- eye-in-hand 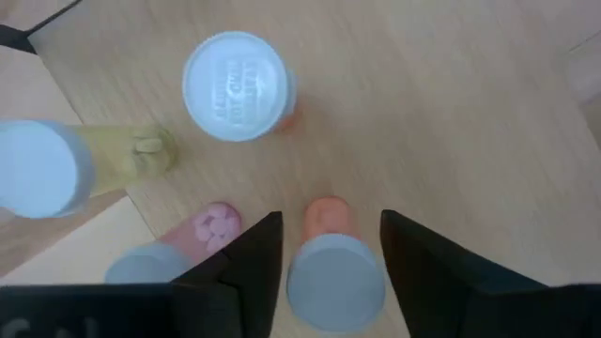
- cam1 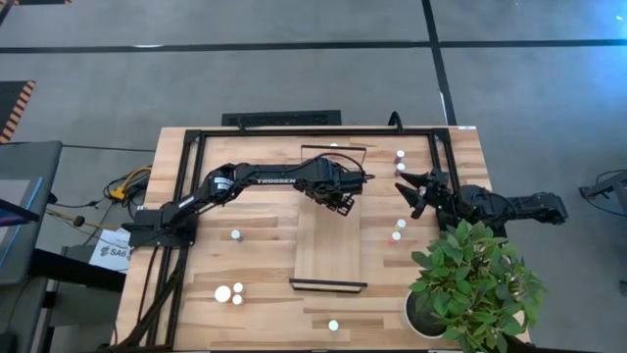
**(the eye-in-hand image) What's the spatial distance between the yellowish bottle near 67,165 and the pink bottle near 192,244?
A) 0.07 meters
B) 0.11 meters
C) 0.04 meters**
C

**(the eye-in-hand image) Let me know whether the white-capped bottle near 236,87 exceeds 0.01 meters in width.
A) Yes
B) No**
A

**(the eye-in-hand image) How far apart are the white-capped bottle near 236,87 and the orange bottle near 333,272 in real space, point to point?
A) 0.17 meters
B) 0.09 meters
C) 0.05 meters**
C

